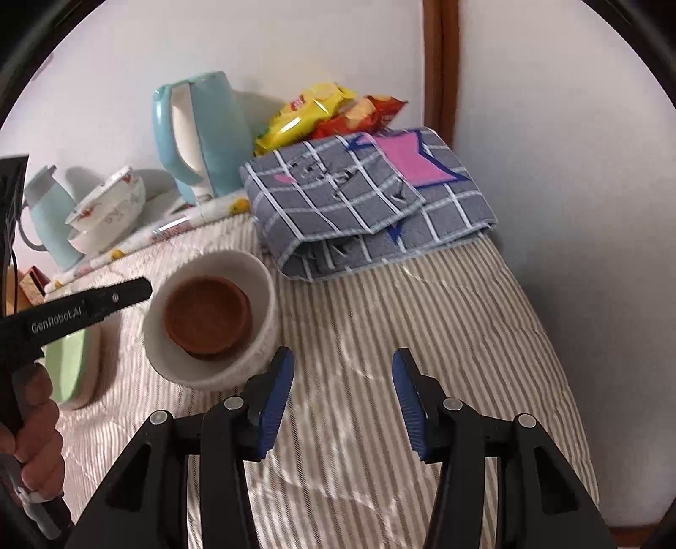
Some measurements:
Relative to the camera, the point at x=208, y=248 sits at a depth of 30 cm.
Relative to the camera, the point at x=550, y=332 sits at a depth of 31 cm.
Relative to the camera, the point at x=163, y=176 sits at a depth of 42 cm.
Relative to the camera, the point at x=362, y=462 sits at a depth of 16 cm.
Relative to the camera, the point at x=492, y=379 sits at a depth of 18 cm.
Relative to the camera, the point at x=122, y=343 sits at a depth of 23 cm.
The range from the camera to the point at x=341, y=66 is 35 cm.
